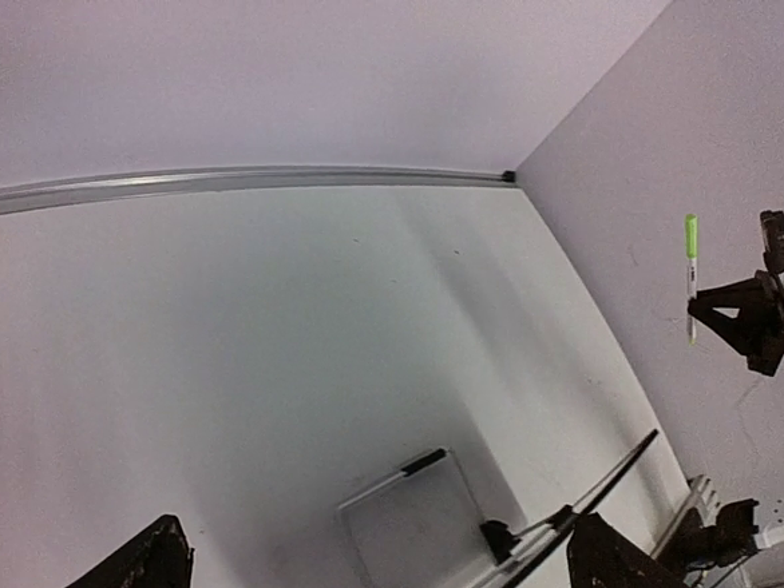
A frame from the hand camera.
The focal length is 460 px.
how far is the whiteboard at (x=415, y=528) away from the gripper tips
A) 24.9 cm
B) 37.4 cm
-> B
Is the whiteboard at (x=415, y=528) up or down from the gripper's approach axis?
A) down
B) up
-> A
